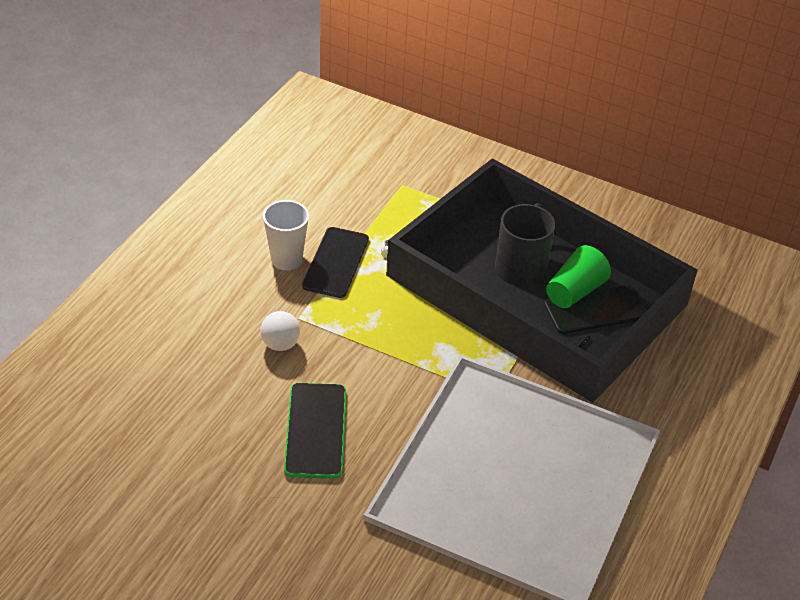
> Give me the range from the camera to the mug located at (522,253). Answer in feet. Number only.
6.4
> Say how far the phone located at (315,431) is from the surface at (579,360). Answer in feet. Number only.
1.2
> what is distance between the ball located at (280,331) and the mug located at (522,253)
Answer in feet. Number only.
1.3
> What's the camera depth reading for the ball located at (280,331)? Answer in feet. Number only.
6.1
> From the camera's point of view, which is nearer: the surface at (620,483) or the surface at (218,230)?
surface at (620,483)
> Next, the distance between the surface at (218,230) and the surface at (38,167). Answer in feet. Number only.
4.0
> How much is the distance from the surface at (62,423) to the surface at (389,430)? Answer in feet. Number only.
1.5
